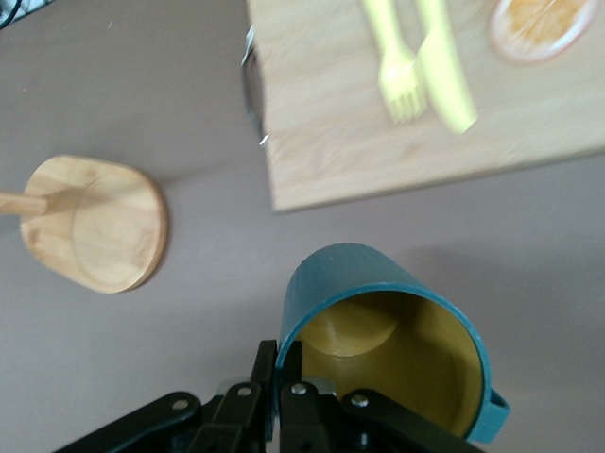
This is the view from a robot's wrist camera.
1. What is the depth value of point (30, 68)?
~0.47 m
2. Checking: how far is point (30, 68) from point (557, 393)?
~0.66 m
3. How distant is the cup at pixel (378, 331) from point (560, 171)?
~0.18 m
